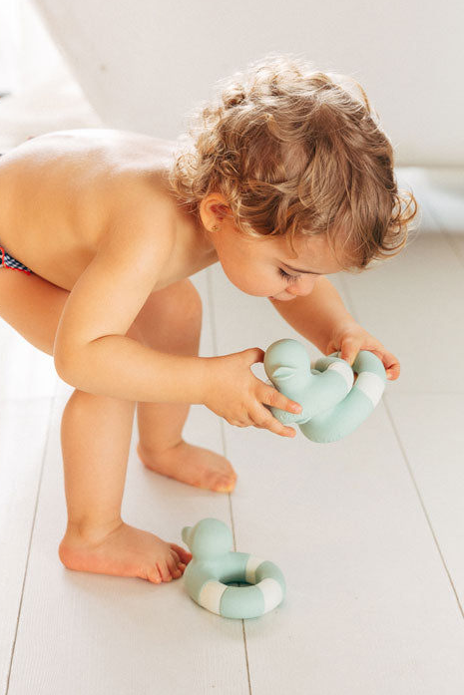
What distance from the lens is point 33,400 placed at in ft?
5.07

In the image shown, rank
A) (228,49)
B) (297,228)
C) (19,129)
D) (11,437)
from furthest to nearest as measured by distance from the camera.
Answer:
(19,129) → (228,49) → (11,437) → (297,228)

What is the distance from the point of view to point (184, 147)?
1140mm

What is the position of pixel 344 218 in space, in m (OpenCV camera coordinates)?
(0.10, -0.11, 1.00)

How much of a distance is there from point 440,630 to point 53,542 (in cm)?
41

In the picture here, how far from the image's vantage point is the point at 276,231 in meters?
1.01

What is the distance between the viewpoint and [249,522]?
1313 millimetres

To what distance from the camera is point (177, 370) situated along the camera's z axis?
1058 mm

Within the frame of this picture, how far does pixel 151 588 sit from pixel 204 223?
387 mm

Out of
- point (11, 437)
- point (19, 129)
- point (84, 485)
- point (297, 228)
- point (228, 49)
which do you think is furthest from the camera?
point (19, 129)

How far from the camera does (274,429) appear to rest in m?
1.06

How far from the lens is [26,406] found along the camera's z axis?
1.53m

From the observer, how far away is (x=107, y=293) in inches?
41.3

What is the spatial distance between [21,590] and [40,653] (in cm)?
10

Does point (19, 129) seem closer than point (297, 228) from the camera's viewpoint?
No

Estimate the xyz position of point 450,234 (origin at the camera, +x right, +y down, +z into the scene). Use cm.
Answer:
(40, -21, 215)

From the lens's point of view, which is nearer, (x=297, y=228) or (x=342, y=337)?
(x=297, y=228)

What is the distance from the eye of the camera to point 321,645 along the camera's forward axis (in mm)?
1139

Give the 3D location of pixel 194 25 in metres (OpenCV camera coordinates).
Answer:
(-0.06, -0.53, 1.89)

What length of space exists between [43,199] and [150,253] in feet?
0.61

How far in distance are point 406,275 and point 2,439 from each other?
808mm

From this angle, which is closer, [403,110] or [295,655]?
[295,655]

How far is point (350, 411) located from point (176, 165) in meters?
0.29
